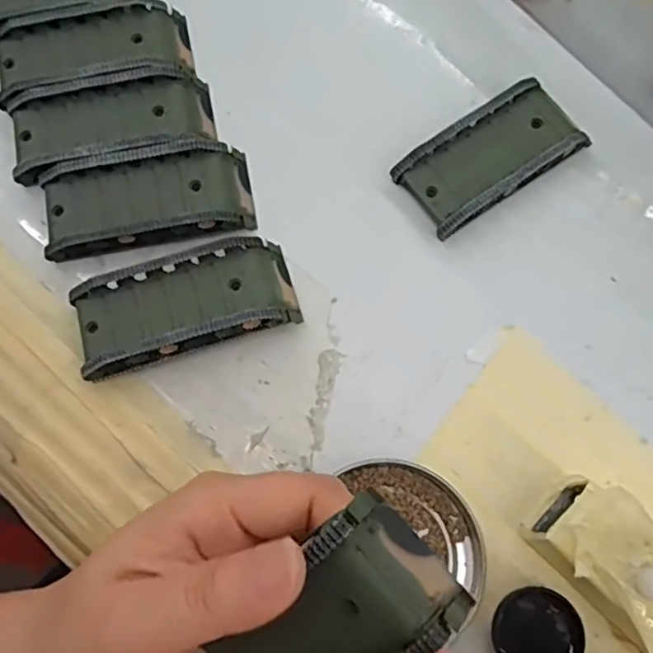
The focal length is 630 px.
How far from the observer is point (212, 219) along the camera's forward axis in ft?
0.970

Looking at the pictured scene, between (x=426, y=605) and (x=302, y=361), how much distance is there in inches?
5.51

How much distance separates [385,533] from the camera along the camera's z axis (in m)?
0.176

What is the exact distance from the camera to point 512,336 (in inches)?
11.71

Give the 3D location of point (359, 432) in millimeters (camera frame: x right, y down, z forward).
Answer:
(15, 48, 284)

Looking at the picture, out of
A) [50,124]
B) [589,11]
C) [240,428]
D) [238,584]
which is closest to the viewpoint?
[238,584]

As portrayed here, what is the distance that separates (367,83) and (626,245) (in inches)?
6.13

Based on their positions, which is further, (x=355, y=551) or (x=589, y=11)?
(x=589, y=11)

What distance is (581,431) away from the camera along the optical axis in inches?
11.26

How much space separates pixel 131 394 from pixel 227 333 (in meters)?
0.052

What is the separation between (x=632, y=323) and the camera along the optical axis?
0.988ft

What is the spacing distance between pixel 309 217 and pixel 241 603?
200 millimetres

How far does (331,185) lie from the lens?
323 millimetres

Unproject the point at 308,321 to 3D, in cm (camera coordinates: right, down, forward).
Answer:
(-0.8, -0.2, 29.7)

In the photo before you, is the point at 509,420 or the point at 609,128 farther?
the point at 609,128

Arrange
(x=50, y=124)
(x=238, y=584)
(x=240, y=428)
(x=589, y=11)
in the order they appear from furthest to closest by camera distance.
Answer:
(x=589, y=11) → (x=50, y=124) → (x=240, y=428) → (x=238, y=584)

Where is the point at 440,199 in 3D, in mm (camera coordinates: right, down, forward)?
(55, -62, 305)

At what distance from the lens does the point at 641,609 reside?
23.1 centimetres

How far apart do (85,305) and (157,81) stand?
12.0cm

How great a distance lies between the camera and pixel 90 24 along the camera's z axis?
328 mm

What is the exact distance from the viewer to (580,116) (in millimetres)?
333

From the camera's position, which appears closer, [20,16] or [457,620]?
[457,620]

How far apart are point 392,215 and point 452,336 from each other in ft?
0.228
